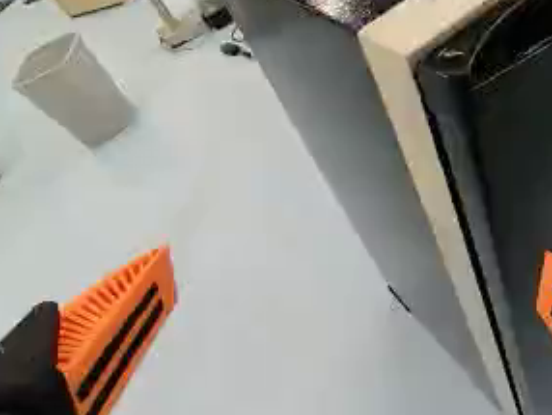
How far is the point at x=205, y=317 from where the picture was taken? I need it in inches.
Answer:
I'd say 47.1 inches.
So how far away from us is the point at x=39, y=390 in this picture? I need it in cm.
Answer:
12.7 centimeters from the camera.
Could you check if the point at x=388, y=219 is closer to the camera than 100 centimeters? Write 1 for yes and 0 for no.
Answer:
1
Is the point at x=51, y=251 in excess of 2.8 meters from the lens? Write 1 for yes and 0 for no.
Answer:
0
